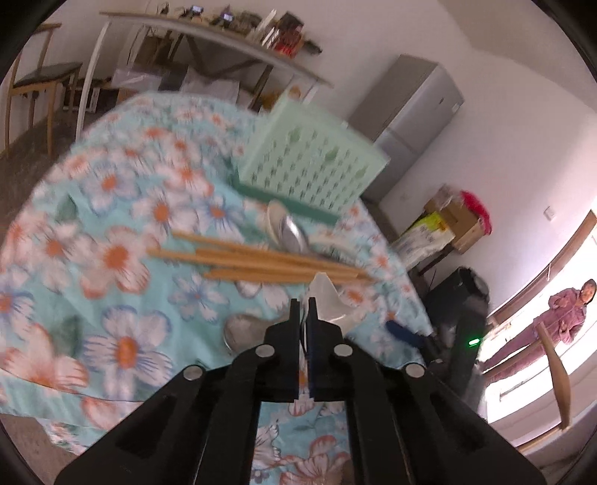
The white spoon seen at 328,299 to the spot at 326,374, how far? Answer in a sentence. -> From the white spoon seen at 328,299 to the spot at 326,374 it is 7.6 centimetres.
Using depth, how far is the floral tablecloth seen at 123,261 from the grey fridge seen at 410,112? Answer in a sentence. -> The floral tablecloth seen at 123,261 and the grey fridge seen at 410,112 sit about 224.0 centimetres from each other.
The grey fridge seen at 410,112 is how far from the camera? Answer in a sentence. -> Looking through the camera, the grey fridge seen at 410,112 is about 160.0 centimetres away.
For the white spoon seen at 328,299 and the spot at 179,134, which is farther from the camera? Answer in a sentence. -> Comparing the white spoon seen at 328,299 with the spot at 179,134, the object at greater depth is the spot at 179,134.
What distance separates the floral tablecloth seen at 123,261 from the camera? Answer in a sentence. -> In camera coordinates, the floral tablecloth seen at 123,261 has a depth of 13.5 centimetres.
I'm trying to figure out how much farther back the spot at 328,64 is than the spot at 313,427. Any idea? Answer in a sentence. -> Along the depth axis, the spot at 328,64 lies beyond the spot at 313,427 by 149.8 centimetres.
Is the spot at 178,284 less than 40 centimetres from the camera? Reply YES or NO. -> YES.
